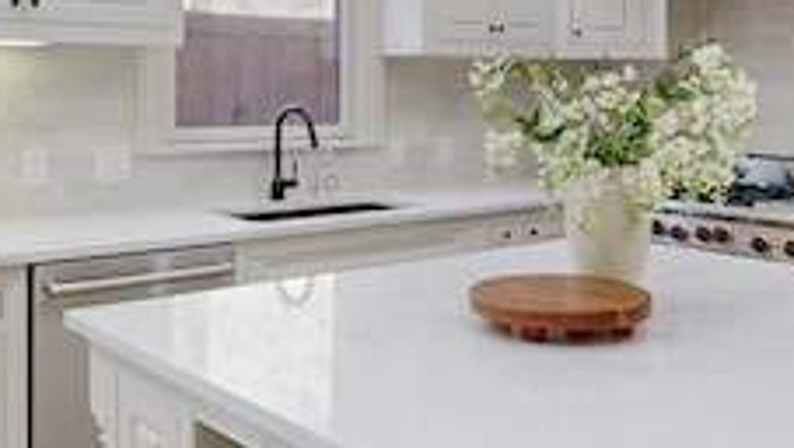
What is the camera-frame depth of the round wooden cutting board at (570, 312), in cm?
170.1
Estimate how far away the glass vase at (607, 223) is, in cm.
193.6
